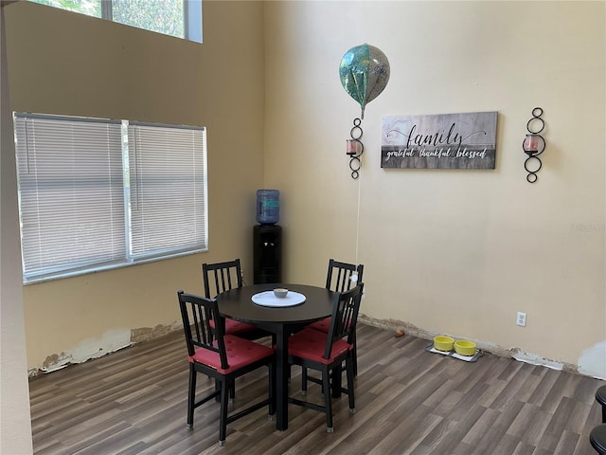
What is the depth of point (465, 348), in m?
4.102
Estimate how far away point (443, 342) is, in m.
4.223
